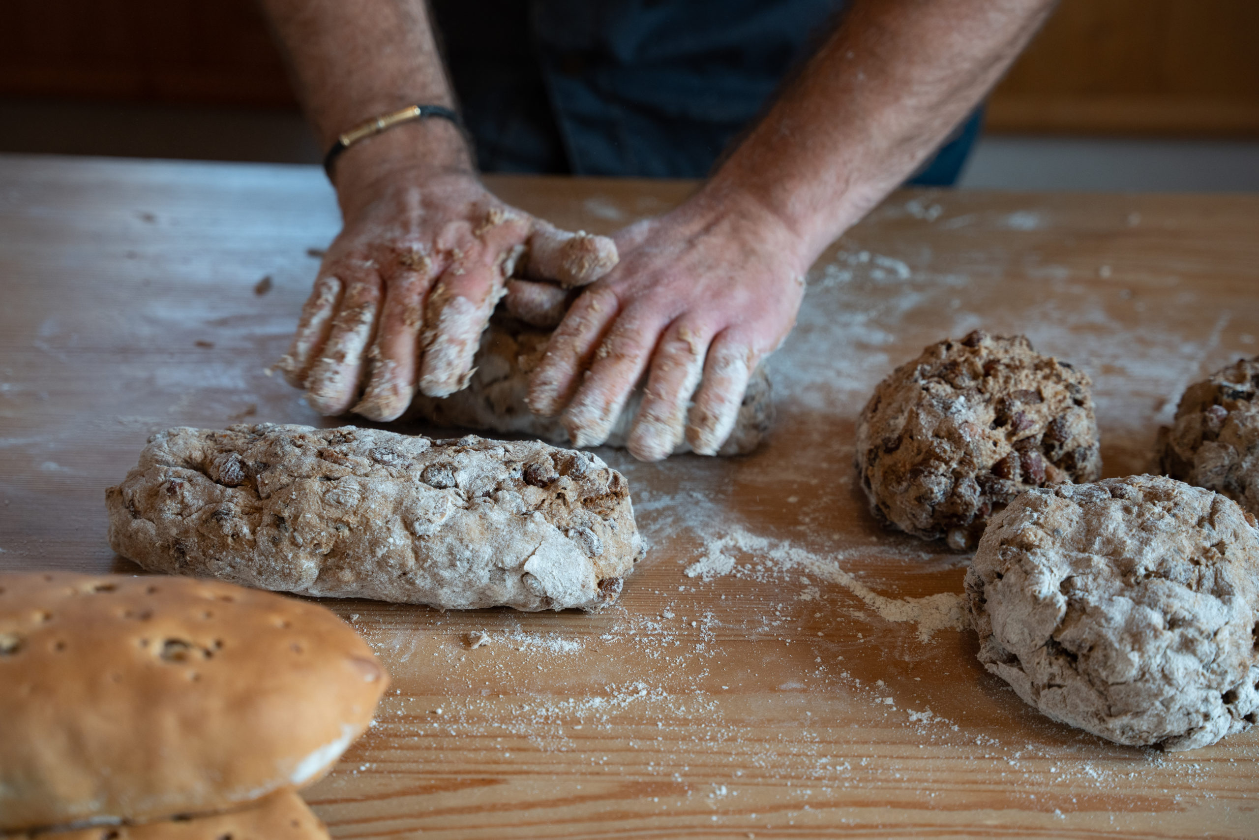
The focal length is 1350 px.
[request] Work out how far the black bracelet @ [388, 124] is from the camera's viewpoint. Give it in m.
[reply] 0.801 m
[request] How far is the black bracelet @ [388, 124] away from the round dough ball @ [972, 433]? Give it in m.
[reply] 0.392 m
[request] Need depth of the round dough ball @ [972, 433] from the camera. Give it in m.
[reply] 0.628 m
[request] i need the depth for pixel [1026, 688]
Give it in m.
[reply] 0.562 m
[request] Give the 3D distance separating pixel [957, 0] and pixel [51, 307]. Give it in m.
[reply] 0.561 m
